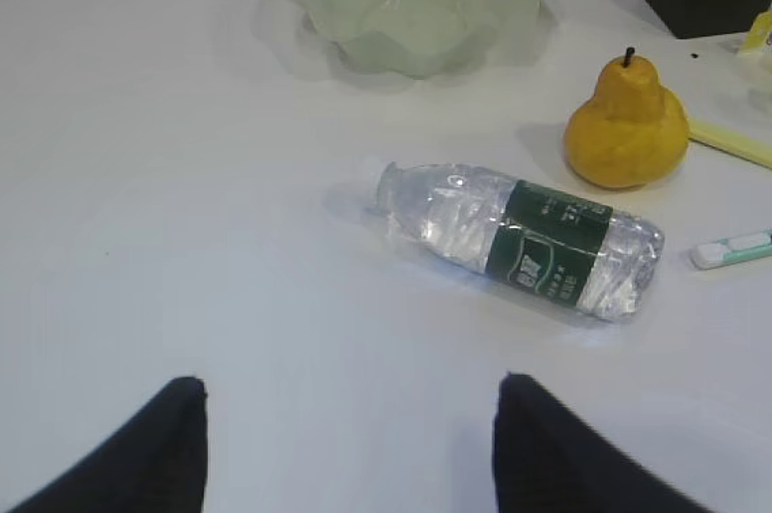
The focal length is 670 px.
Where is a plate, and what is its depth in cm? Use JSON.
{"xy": [419, 7], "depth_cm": 59.6}
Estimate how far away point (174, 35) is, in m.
0.58
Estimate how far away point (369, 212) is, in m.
0.45
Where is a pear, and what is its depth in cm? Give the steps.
Pixel: (625, 132)
Edge pixels: (587, 100), (680, 162)
Apparent span = sqrt((680 - 587)^2 + (162 - 100)^2) = 112 px
Physical span ≈ 7.0 cm
Depth = focal length * physical span / apparent span = 670 * 7.0 / 112 = 41.9 cm
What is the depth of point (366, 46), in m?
0.52
